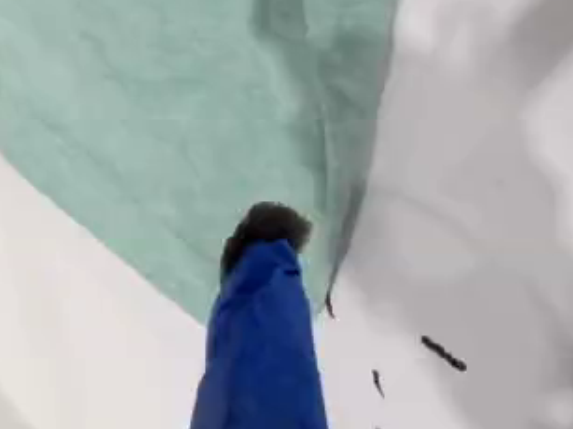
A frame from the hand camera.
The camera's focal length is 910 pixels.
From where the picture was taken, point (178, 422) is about 33.1 centimeters away.
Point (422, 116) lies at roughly 26.7 centimeters from the camera.
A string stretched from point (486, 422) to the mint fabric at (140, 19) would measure 16.9 centimeters.
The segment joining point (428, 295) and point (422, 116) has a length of 5.2 centimeters.
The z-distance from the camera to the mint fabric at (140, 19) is 30.8 centimeters.
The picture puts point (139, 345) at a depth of 33.7 centimeters.
